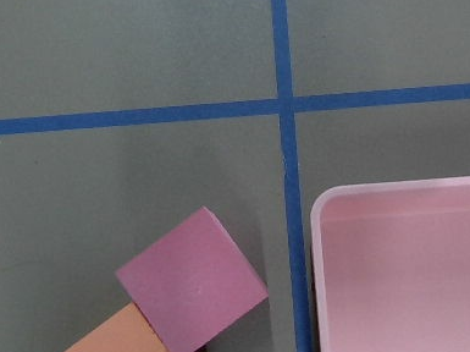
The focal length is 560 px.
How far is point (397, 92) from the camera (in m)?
0.37
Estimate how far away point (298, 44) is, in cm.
37.0
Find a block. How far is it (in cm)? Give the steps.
Position in the image: (193, 282)
Endpoints: (146, 318), (238, 249)
Span in pixels = sqrt((238 - 146)^2 + (318 - 249)^2) = 115 px
True span ≈ 5.9 cm
Depth = focal length * true span / span in pixels = 560 * 5.9 / 115 = 28.7 cm
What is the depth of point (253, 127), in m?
0.37
